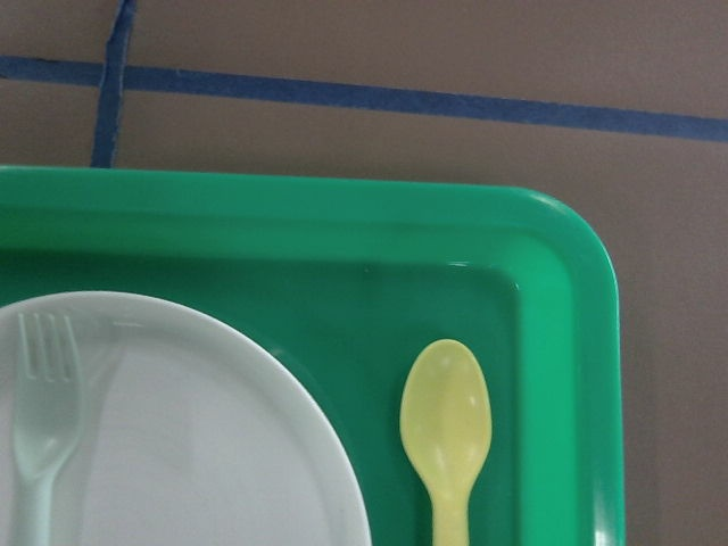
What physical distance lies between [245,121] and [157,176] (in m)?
0.053

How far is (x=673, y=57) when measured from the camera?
0.226 metres

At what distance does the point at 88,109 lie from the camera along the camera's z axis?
21.7 cm

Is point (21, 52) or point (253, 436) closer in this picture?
point (253, 436)

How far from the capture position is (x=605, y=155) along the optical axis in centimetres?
22.1

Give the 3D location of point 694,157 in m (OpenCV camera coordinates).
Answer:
(0.139, -0.050, 0.221)

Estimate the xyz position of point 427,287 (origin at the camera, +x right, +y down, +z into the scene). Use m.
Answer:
(0.025, 0.005, 0.211)

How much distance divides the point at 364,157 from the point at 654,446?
16.5 centimetres

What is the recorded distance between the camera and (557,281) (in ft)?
0.630

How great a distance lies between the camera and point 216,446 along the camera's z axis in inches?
7.78

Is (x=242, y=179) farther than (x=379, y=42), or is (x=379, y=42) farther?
(x=379, y=42)

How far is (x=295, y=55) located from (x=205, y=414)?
0.492 feet

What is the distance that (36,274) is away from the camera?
208 mm

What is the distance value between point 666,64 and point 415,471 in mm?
200

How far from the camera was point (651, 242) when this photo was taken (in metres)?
0.218

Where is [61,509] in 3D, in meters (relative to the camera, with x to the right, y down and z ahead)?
(-0.110, 0.085, 0.192)

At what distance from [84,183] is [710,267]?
24.2cm

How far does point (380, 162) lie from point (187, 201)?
0.080 metres

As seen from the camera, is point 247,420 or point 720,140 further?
point 720,140

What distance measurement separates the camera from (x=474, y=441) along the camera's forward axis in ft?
0.658

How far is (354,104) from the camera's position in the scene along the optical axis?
8.67 inches
